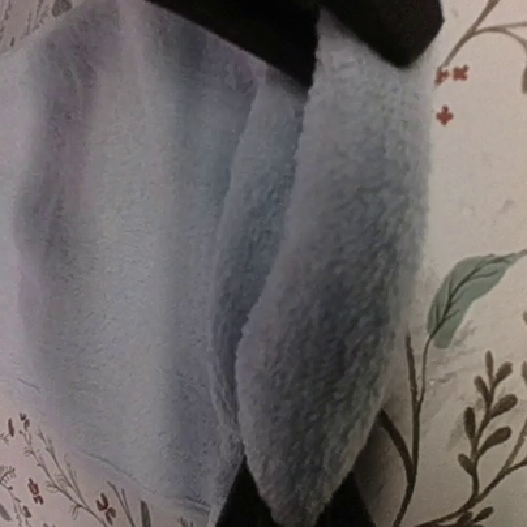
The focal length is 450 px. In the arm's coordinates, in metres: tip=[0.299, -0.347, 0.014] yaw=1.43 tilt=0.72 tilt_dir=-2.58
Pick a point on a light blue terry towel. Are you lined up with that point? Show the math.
Light blue terry towel: pixel (176, 235)
Where the gripper would land if lowered vertically: (316, 439)
Offset right in the image ~ -0.038 m
Offset up in the image ~ 0.053 m
Image right, in the arm's axes = (cos(yaw), sin(yaw)) = (cos(1.43), sin(1.43)) = (0.140, 0.990)
Image up, in the arm's axes = (-sin(yaw), cos(yaw)) = (-0.990, 0.140)
Move = offset right * image right + offset up * image up = -0.038 * (0.140, 0.990) + 0.053 * (-0.990, 0.140) = (-0.058, -0.030) m
Target = tip + move = (0.299, -0.347) + (-0.058, -0.030) = (0.241, -0.377) m
Distance to move = sqrt((-0.058)**2 + (-0.030)**2) = 0.065 m
Lined up (within 0.02 m)? 0.065 >= 0.02, so no
